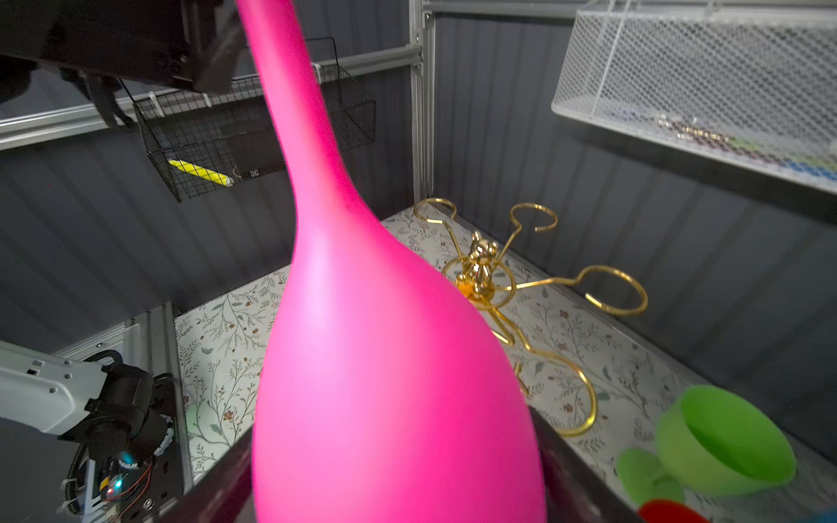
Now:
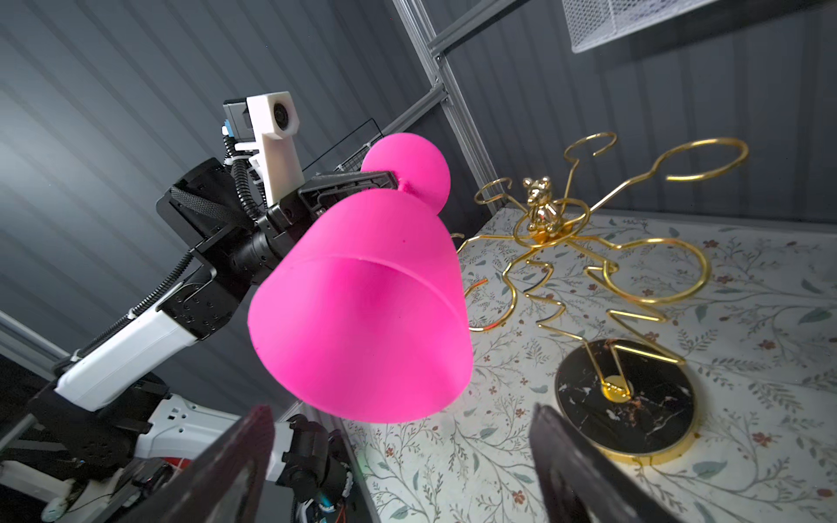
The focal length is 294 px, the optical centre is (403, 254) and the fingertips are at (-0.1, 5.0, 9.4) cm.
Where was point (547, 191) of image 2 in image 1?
[490, 255]
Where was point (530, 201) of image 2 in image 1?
[471, 257]
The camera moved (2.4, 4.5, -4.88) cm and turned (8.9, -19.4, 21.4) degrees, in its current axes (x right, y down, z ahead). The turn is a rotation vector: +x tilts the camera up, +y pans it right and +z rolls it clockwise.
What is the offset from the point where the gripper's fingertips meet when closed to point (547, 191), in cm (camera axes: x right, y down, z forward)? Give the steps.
In image 1: (490, 255)
Lens distortion: small
Corrected for the turn = (490, 255) rotated by (-8.9, 19.4, -21.4) degrees = (616, 246)
Parallax in x = 616 − 547 = 69 px
Pixels from centre = 616 − 403 = 213 px
Depth = (focal length × move right − pixels from centre × move ahead) ÷ parallax = (294 × 2.4 − 213 × (-4.88)) ÷ 69 = (705.6 − (-1039.44)) ÷ 69 = 1745.04 ÷ 69 = 25.3 cm
Right of the camera ≈ 12.5 cm
Down from the camera ≈ -5.1 cm
Offset = (right, down, depth) − fingertips = (12.5, -5.1, 25.3) − (-0.1, 5.0, 9.4) = (12.6, -10.1, 15.9) cm
If I closed now, would that point be between the fingertips? no
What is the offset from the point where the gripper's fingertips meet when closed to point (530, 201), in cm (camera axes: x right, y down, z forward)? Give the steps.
In image 1: (471, 257)
Lens distortion: small
Corrected for the turn = (471, 257) rotated by (-8.9, 19.4, -21.4) degrees = (593, 257)
Parallax in x = 593 − 530 = 63 px
Pixels from centre = 593 − 403 = 190 px
Depth = (focal length × move right − pixels from centre × move ahead) ÷ parallax = (294 × 2.4 − 190 × (-4.88)) ÷ 63 = (705.6 − (-927.2)) ÷ 63 = 1632.8 ÷ 63 = 25.9 cm
Right of the camera ≈ 11.3 cm
Down from the camera ≈ -4.4 cm
Offset = (right, down, depth) − fingertips = (11.3, -4.4, 25.9) − (-0.1, 5.0, 9.4) = (11.4, -9.4, 16.5) cm
If I closed now, would that point be between the fingertips? no
